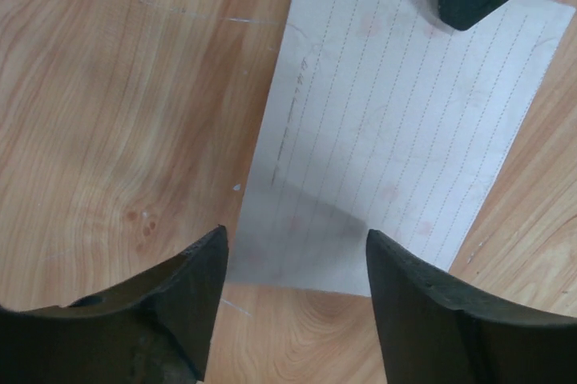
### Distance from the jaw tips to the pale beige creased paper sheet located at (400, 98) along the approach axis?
That'd be 4.3 centimetres.

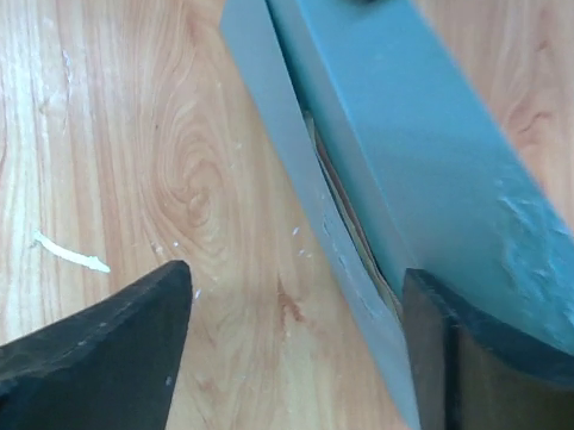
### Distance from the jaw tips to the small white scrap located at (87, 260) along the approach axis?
That'd be 4.2 centimetres.

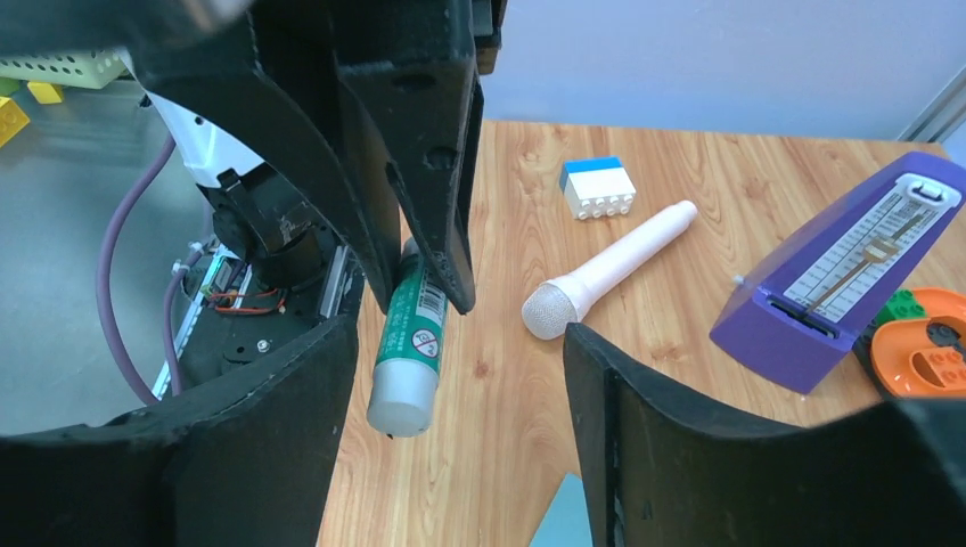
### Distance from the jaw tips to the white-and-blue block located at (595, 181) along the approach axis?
That'd be 32.9 centimetres.

